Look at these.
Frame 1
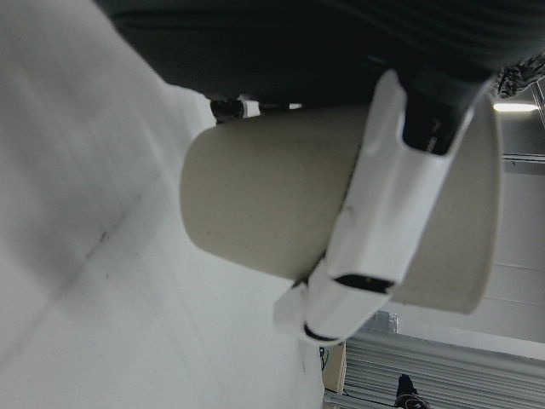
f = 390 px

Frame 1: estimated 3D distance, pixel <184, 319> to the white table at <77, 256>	14.0 centimetres
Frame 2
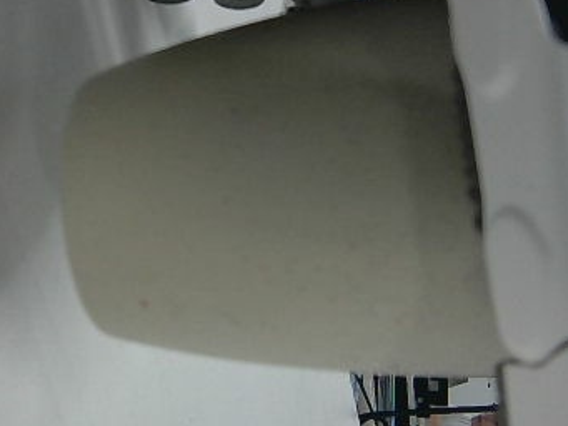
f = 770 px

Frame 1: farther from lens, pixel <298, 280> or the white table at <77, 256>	the white table at <77, 256>
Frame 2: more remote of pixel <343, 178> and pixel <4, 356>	pixel <4, 356>
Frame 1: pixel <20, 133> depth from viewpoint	17.1 centimetres
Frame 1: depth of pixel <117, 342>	24.8 centimetres
